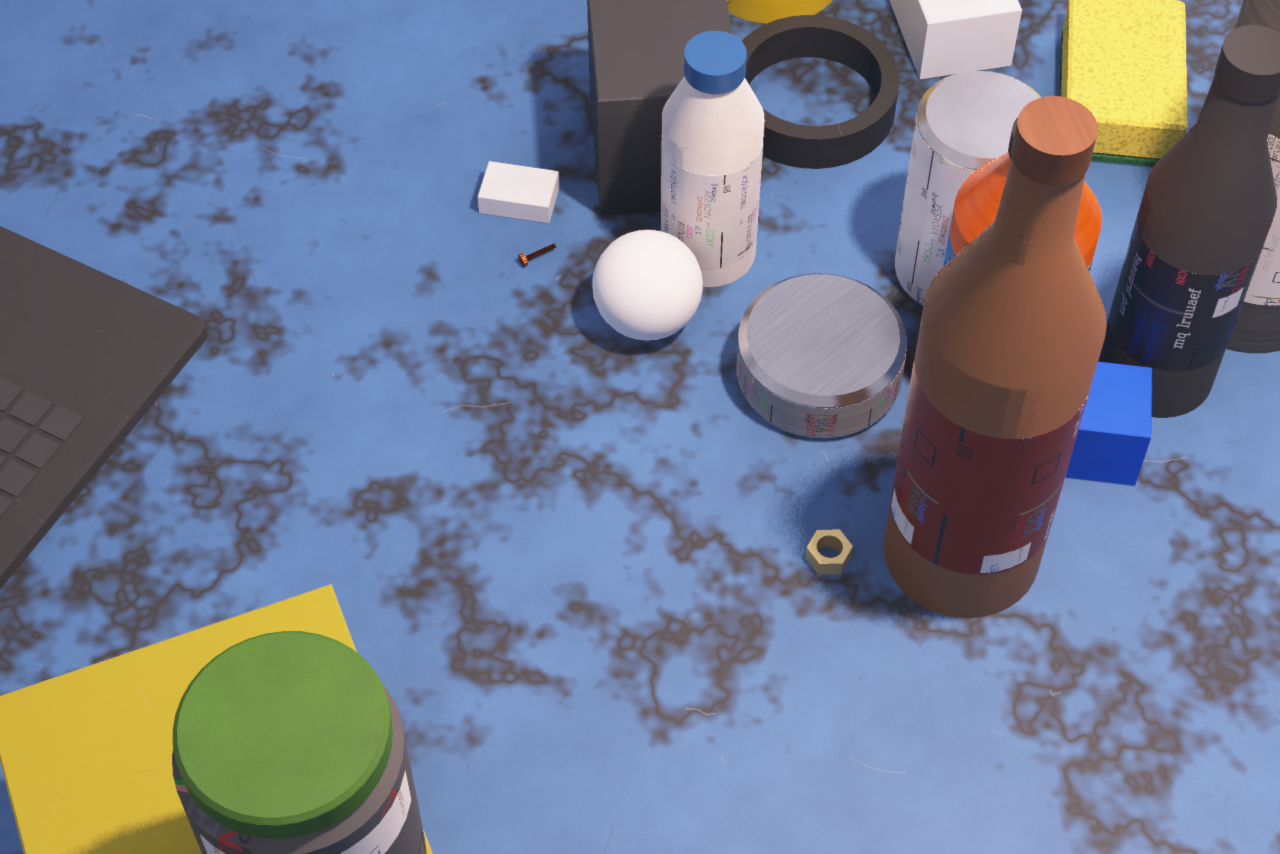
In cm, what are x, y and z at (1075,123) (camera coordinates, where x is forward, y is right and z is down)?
(81.3, 16.3, -11.4)

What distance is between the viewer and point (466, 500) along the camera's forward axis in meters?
1.076

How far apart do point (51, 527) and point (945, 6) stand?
0.559 metres

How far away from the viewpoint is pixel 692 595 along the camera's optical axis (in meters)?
1.044

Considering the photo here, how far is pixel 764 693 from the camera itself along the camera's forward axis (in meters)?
1.014

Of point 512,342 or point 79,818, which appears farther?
point 512,342

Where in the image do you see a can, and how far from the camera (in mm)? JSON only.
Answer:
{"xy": [821, 355], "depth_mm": 1083}

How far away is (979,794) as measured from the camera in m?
0.984

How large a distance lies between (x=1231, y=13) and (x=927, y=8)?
0.196m

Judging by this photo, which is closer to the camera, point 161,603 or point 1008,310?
point 1008,310

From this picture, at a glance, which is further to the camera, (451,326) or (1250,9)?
(451,326)

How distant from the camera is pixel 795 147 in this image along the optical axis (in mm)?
1189

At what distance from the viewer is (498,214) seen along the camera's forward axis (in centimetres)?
118.1

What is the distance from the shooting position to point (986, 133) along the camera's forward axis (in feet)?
3.450

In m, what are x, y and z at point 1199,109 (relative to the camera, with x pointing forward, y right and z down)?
(1.226, 0.316, -0.179)

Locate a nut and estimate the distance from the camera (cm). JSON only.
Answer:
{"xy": [829, 541], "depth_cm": 105.6}

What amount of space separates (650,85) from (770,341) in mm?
147

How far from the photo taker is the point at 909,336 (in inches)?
44.65

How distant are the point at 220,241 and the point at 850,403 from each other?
356mm
